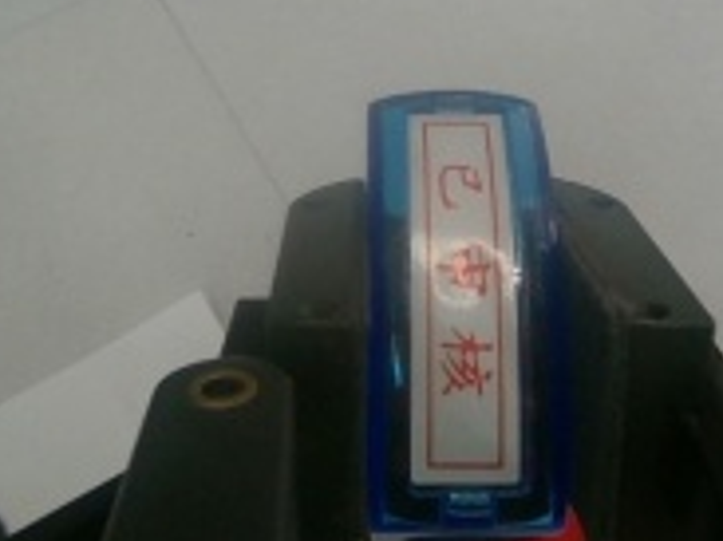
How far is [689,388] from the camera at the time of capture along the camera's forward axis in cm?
7.4

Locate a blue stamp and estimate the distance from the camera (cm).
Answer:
(468, 321), 8.4 cm

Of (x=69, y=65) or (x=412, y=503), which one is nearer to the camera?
(x=412, y=503)

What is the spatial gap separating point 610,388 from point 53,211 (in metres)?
0.165

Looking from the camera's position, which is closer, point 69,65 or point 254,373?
point 254,373

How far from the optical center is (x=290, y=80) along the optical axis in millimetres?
218

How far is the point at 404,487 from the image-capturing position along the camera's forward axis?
0.083 m

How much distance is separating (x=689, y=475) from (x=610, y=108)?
149 millimetres

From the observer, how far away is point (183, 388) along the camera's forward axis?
0.071 m

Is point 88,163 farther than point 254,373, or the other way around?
point 88,163

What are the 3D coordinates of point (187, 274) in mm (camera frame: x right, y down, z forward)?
(-40, 1, 197)

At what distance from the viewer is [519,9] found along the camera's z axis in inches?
8.79

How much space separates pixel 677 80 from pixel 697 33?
0.017 meters

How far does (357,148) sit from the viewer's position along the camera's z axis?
0.684 feet

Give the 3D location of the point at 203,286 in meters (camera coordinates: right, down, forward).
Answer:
(-0.036, 0.003, 0.196)

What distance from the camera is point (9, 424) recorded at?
185 mm

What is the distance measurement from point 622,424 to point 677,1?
0.179 metres

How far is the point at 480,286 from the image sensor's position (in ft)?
0.278
